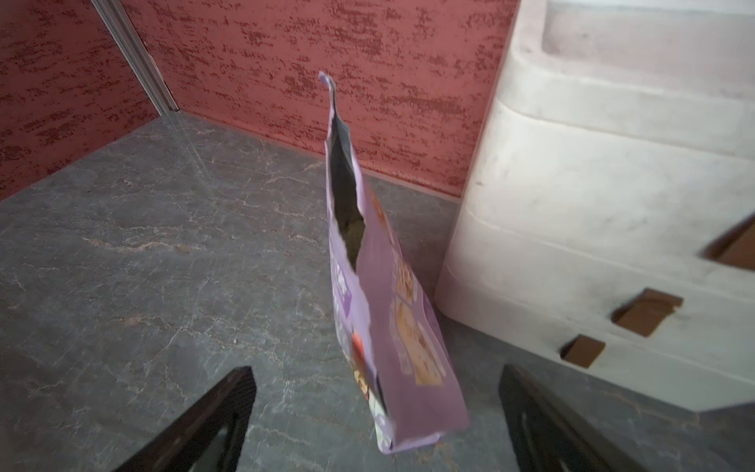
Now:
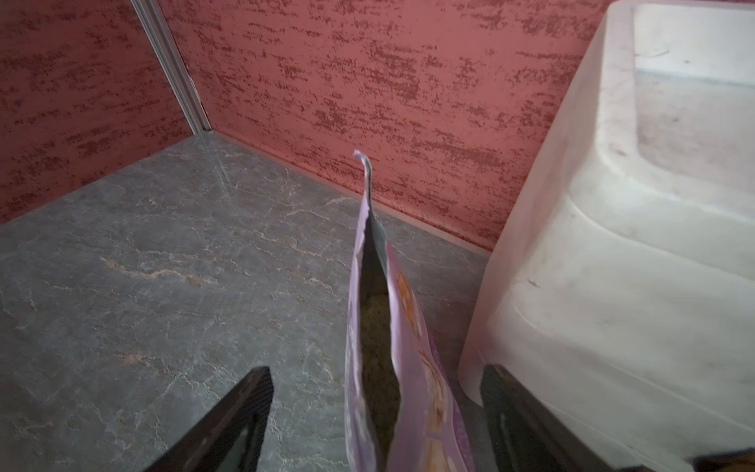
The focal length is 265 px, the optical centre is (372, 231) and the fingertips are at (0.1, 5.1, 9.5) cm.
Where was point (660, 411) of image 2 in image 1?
[582, 276]
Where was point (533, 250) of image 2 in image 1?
[477, 155]
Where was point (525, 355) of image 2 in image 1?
[482, 255]
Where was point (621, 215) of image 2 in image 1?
[530, 99]
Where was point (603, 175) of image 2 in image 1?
[515, 69]
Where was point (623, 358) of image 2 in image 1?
[550, 233]
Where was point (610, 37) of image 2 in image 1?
out of view
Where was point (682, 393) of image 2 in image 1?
[594, 253]
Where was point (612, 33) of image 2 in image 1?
out of view
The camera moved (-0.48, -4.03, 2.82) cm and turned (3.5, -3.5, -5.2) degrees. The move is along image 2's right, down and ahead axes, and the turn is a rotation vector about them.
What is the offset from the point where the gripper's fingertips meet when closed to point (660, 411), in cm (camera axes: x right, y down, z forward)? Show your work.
In image 1: (582, 276)
Lens distortion: small, but non-square pixels can throw off triangulation
Depth ≈ 15.1 cm
Right of the camera ≈ 16.4 cm
Down from the camera ≈ 9.6 cm
From the fingertips = (right, down, depth) - fingertips = (16.4, 9.6, 15.1) - (0.1, 5.1, 9.5) = (16.3, 4.5, 5.6) cm
If I closed now, would that point be between the fingertips? no
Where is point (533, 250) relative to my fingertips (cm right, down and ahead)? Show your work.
In image 1: (477, 155)
Lens distortion: small, but non-square pixels can throw off triangulation
Depth ≈ 14.9 cm
Right of the camera = (x - centre x) × depth / focal length = (533 - 372) × 14.9 / 265 = 9.1 cm
Down from the camera = (y - centre y) × depth / focal length = (250 - 231) × 14.9 / 265 = 1.1 cm
From the fingertips = (right, down, depth) - fingertips = (9.1, 1.1, 14.9) - (0.1, 5.1, 9.5) = (9.0, -4.0, 5.4) cm
If I closed now, would that point be between the fingertips? no
